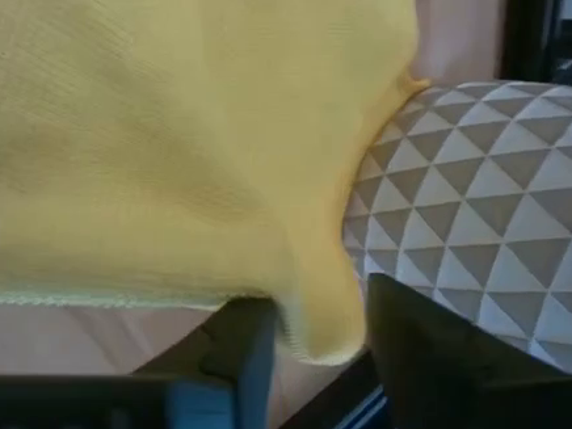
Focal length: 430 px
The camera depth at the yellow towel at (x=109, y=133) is 10.5 centimetres.
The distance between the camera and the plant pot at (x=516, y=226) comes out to 13.4 centimetres.
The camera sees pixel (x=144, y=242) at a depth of 10.9 centimetres.
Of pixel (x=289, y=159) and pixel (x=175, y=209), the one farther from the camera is pixel (x=289, y=159).
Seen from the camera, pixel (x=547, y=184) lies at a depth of 13.2 centimetres.
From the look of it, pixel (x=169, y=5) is 10.5 centimetres from the camera.
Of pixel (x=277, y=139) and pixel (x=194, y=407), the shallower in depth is pixel (x=194, y=407).
